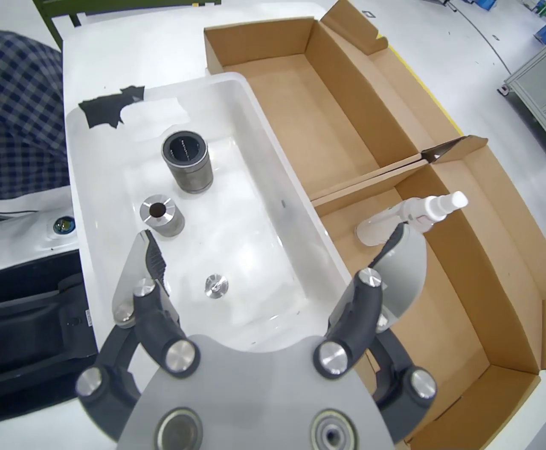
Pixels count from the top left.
Q: the depth at the point at x=453, y=73? Round it. Reply in plain English.
A: The distance from the camera to the point at x=453, y=73 is 1.55 m.
Q: the point at x=120, y=47 vs the point at x=236, y=222, which is further away
Reply in plain English.
A: Between the point at x=120, y=47 and the point at x=236, y=222, the one lying at greater depth is the point at x=120, y=47.
Q: Of the two, the point at x=199, y=51 and the point at x=404, y=122, which one is farther back? Reply in plain English.
A: Between the point at x=199, y=51 and the point at x=404, y=122, the object deeper in the scene is the point at x=199, y=51.
Q: Determine whether the point at x=143, y=114 or the point at x=355, y=324 is closer to the camera. Reply in plain English.
A: Comparing the point at x=143, y=114 and the point at x=355, y=324, the smaller distance from the camera belongs to the point at x=355, y=324.
Q: Please give distance of the point at x=355, y=324 from the point at x=404, y=122. Round it. Reply in plain English.
A: In the real scene, the point at x=355, y=324 and the point at x=404, y=122 are separated by 0.35 m, point to point.
